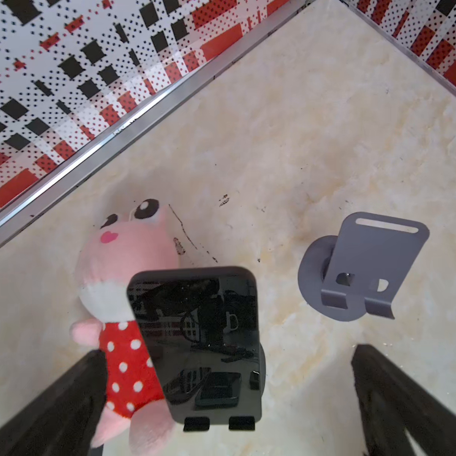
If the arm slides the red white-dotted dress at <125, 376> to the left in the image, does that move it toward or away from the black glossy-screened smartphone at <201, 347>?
away from

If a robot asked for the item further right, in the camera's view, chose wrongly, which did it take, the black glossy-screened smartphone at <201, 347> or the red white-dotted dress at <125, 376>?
the red white-dotted dress

